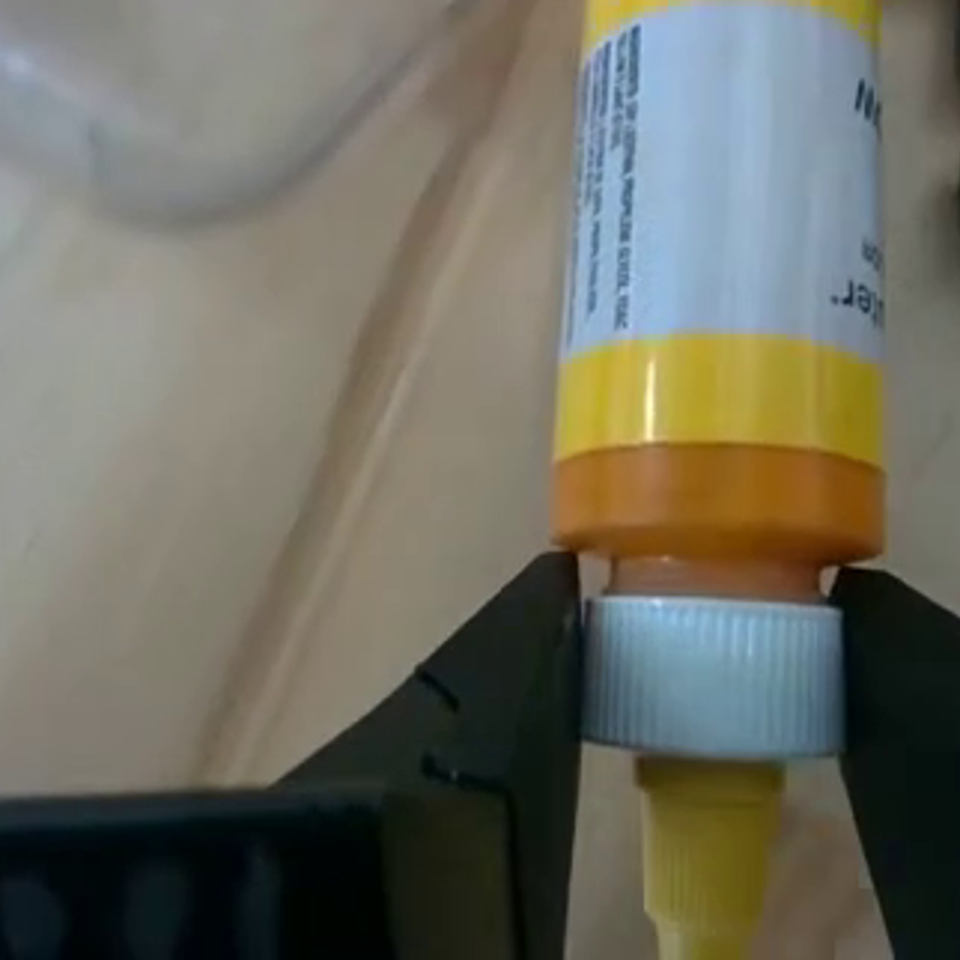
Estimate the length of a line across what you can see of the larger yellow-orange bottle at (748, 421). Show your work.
Real span ≈ 3.3 cm
Edges: (559, 419), (881, 423)
Span in the image = sqrt((881 - 559)^2 + (423 - 419)^2) = 322 px
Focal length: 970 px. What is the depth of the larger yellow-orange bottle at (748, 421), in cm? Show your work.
Depth = focal length * real span / span in the image = 970 * 3.3 / 322 = 9.9 cm
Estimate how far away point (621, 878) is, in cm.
12.2
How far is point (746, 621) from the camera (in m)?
0.09
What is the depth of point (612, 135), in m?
0.10
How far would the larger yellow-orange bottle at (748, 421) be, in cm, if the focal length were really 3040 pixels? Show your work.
Depth = focal length * real span / span in the image = 3040 * 3.3 / 322 = 31.2 cm
